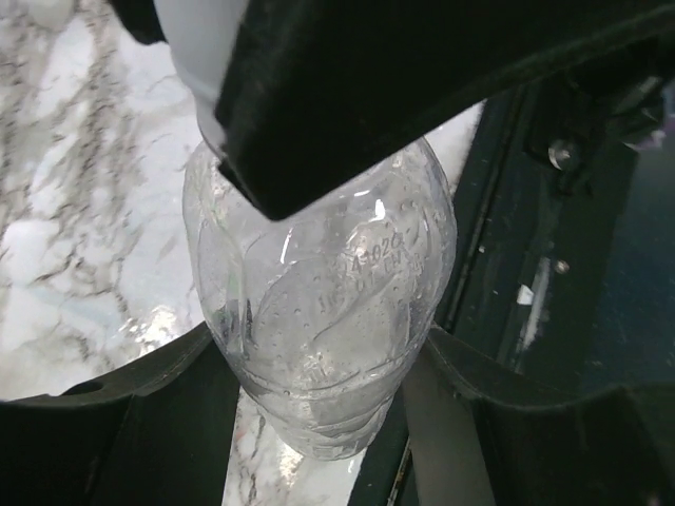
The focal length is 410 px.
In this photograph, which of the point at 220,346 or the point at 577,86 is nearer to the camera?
the point at 220,346

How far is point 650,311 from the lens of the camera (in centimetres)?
37.4

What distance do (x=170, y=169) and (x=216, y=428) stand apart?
222 millimetres

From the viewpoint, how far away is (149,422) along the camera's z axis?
0.232ft

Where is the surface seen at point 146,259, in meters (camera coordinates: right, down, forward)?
(-0.130, 0.001, 0.274)

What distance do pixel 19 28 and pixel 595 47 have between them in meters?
0.352

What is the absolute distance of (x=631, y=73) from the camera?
0.326 m

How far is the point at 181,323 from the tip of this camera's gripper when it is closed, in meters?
0.163

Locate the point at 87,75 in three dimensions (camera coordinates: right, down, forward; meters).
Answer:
(-0.171, -0.124, 0.276)

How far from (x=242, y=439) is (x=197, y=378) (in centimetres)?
21.0

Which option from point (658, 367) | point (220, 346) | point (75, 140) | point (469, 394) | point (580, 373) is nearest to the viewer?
point (469, 394)

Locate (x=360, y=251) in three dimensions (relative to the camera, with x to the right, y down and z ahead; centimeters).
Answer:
(0.4, -0.1, 7.4)

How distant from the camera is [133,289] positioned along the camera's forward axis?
0.887ft

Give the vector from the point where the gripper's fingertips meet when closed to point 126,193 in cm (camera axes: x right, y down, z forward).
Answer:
(-13.7, -6.2, 12.6)

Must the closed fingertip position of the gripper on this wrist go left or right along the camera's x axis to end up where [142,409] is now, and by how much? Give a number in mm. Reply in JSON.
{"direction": "left", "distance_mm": 27}

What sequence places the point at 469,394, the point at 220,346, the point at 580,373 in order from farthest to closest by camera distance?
the point at 580,373, the point at 220,346, the point at 469,394

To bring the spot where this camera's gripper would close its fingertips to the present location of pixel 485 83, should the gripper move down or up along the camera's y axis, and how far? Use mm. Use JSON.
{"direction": "up", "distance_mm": 37}

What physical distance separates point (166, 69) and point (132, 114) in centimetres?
4.1

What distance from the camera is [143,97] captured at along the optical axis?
0.284 m

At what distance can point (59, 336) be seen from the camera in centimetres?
25.7

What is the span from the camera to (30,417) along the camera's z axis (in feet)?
0.145

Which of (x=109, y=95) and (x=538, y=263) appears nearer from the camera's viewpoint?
(x=109, y=95)

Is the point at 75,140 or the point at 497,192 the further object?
the point at 497,192

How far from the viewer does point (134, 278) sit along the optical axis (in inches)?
10.68

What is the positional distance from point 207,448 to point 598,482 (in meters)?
0.087

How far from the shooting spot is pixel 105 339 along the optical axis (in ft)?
0.864

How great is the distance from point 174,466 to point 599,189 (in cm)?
40.8
